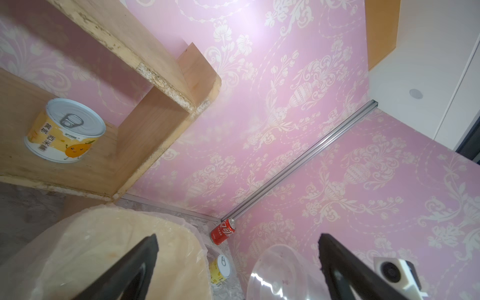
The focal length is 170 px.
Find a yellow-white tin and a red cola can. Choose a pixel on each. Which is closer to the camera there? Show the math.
Yellow-white tin: pixel (64, 130), depth ≈ 23.8 cm
Red cola can: pixel (223, 230), depth ≈ 74.3 cm
Depths: 23.8 < 74.3
Closer to the camera: yellow-white tin
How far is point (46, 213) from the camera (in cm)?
37.9
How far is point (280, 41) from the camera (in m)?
0.478
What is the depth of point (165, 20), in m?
0.359
